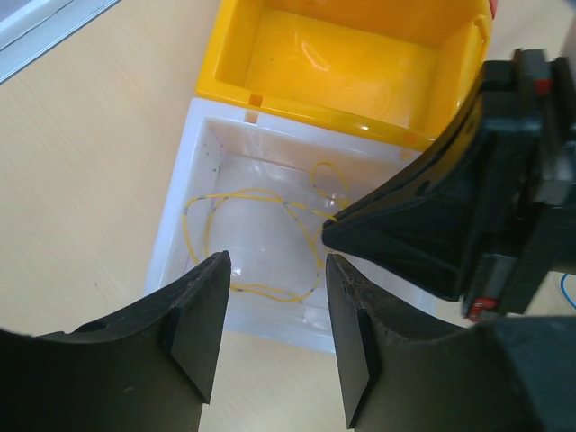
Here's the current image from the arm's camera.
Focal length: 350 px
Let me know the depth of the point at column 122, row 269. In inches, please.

approximately 10.4 in

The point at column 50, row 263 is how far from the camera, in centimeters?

approximately 26.2 cm

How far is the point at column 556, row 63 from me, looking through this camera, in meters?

approximately 0.126 m

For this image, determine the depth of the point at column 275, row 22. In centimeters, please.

approximately 27.2 cm

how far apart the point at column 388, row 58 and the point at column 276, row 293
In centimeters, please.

approximately 20.3 cm

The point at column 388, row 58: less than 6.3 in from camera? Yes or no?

no

